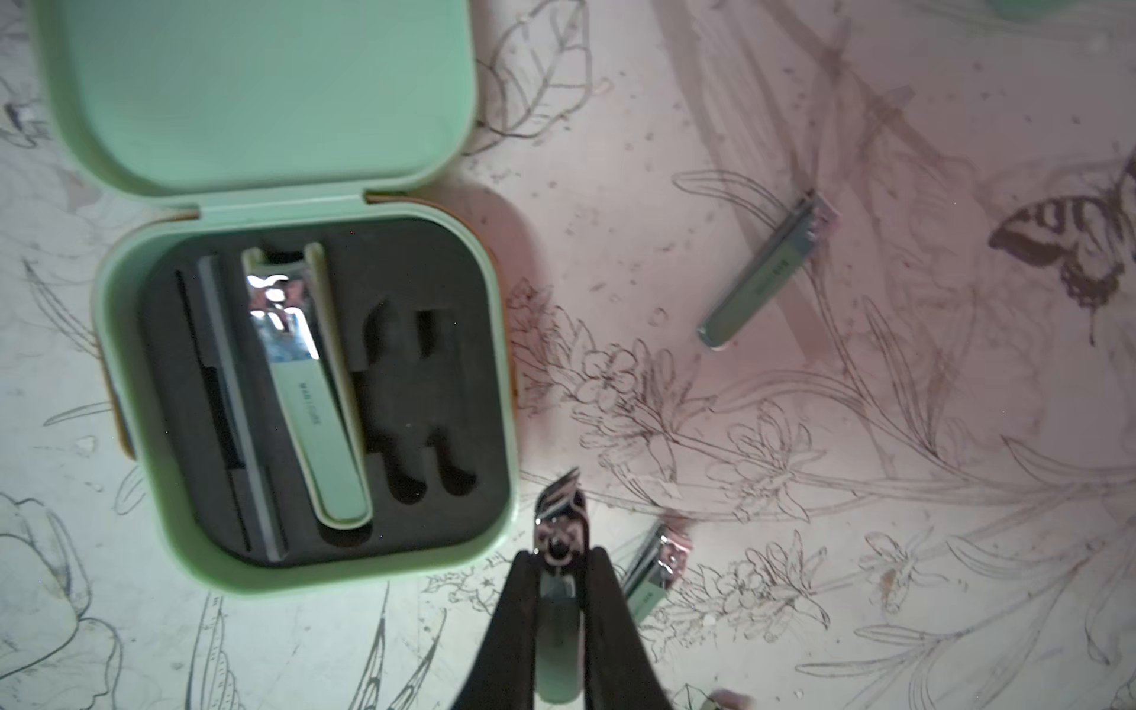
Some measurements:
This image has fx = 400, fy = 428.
In a left-right mirrored copy of this photo, which side shows the lid, left or right?
right
Moving sideways at a steady speed, the lid would exit the picture quickest by heading which way, left or right?
left
